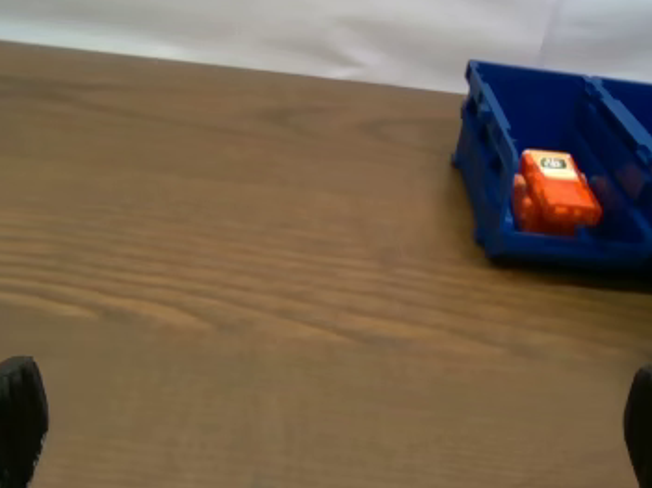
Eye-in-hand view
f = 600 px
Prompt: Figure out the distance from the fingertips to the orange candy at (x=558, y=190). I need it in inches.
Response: 13.2

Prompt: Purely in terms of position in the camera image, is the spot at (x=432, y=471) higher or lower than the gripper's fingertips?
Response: lower

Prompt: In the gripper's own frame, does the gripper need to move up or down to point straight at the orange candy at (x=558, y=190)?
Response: down

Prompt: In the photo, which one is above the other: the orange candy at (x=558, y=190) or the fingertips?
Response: the orange candy at (x=558, y=190)

